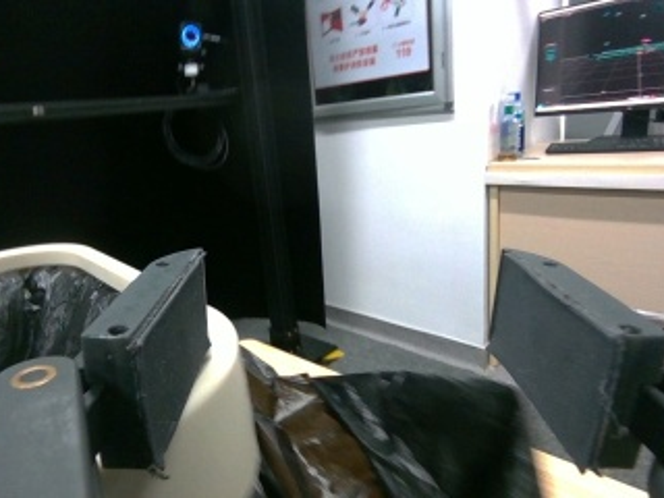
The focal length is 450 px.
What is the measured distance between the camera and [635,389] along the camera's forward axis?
71 millimetres

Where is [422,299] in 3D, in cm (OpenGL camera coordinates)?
(35.2, -20.0, -179.0)

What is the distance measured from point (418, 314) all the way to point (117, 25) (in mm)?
1444

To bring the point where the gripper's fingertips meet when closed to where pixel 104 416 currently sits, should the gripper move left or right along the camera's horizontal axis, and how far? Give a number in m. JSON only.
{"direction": "left", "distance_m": 0.039}

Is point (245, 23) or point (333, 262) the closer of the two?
point (245, 23)

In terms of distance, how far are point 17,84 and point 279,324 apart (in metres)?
1.187

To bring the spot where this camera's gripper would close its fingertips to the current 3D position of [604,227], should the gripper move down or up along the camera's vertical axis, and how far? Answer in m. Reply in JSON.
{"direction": "up", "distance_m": 0.068}

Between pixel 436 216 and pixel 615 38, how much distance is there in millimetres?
798

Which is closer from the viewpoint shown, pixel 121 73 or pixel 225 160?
pixel 121 73

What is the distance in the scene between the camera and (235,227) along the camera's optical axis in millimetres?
1810

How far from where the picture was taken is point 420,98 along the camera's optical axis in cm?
152.5

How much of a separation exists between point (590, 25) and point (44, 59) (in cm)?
168.4

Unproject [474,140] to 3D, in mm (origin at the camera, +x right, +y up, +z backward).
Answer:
(459, 353, -1480)

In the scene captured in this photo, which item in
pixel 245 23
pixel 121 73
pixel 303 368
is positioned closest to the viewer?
pixel 303 368

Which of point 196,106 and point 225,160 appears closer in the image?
point 196,106

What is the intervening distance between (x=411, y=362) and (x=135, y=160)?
1.241m

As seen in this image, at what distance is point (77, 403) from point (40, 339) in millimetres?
192

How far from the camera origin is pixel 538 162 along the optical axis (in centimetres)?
142.0

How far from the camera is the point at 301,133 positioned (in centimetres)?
159.7

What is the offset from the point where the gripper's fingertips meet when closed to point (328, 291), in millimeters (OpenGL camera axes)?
(-21, -193, -2001)

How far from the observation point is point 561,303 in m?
0.082

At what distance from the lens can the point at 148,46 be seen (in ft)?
4.569

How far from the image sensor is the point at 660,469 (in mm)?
66

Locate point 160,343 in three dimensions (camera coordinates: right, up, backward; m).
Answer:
(-0.028, -0.016, -0.074)

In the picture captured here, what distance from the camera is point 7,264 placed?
0.220 metres

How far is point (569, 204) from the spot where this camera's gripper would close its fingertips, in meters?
1.431

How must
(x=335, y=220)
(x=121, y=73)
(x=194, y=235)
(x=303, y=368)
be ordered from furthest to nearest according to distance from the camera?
(x=335, y=220) → (x=194, y=235) → (x=121, y=73) → (x=303, y=368)
